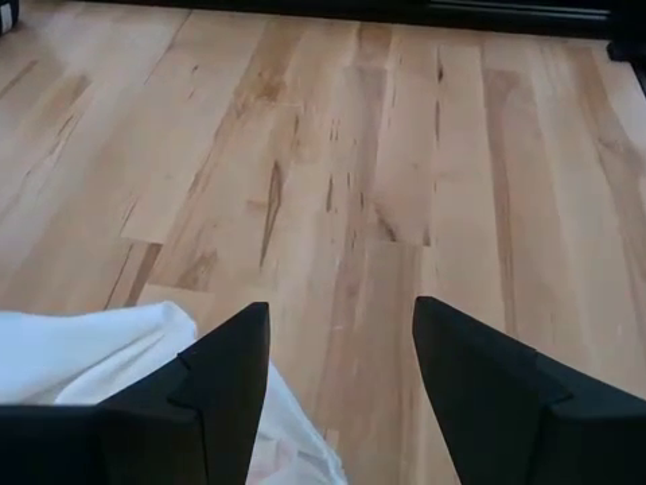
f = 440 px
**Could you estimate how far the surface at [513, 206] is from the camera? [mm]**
317 millimetres from the camera.

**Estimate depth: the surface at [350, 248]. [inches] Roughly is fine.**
That's 12 inches.

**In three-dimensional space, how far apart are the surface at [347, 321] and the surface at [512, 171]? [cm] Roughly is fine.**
Around 18 centimetres, point to point.

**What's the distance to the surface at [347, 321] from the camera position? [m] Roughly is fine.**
Close to 0.26 metres.

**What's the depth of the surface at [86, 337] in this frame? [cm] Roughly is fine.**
Approximately 22 centimetres.

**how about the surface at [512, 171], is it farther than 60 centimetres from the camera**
No.

